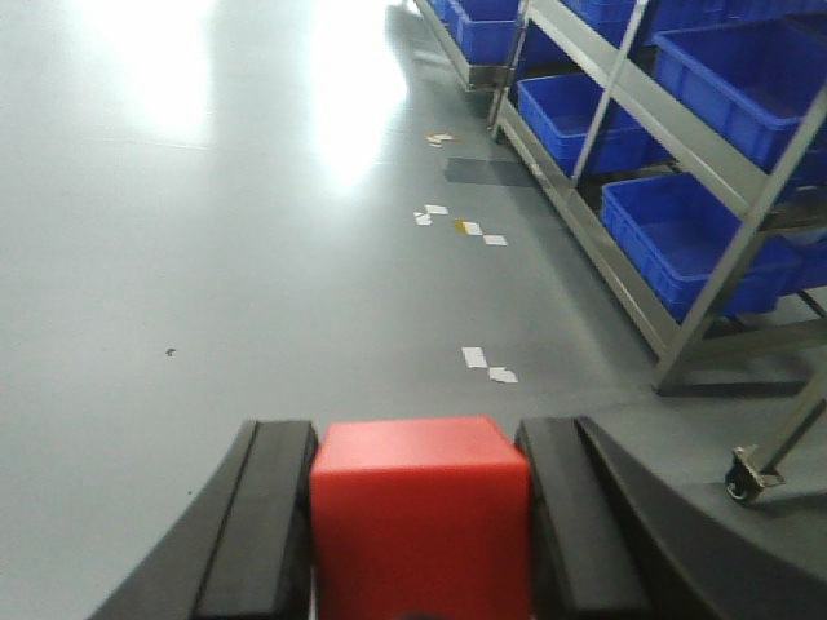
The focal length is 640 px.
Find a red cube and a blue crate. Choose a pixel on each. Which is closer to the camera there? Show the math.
Red cube: pixel (420, 500), depth ≈ 9.8 cm
Blue crate: pixel (673, 229), depth ≈ 186.2 cm
Depths: 9.8 < 186.2
Closer: red cube
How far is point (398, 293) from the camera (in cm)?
170.1
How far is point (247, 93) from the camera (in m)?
2.44
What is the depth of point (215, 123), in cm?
221.9
